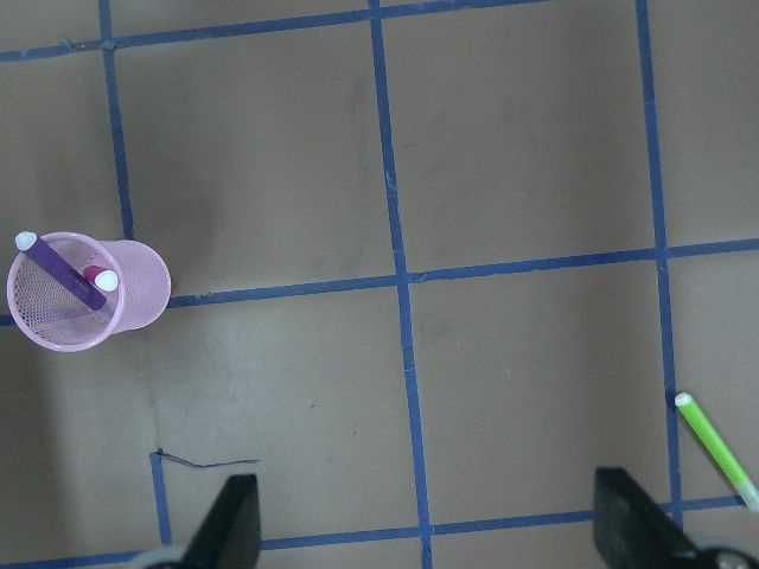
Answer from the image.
Sideways, where's the purple pen at 30,243 compared to the fingertips? A rough figure will do. Spell it out.
=> Two hundred fifty millimetres left.
What is the forward (approach-axis) distance from the jaw tips to the pink pen at 101,277? A rough figure will do. Spell it out.
=> Two hundred thirty millimetres.
How far past the fingertips, in the pointing direction, is the purple pen at 30,243? A rough figure will do. Spell it out.
=> Two hundred eighteen millimetres.
Using the camera on the wrist, should the hand be nudged up or down to point right at the purple pen at 30,243?
=> Up.
Q: Based on the wrist camera image, which vertical direction must the end effector shift to point directly at the pink pen at 101,277?
=> Up.
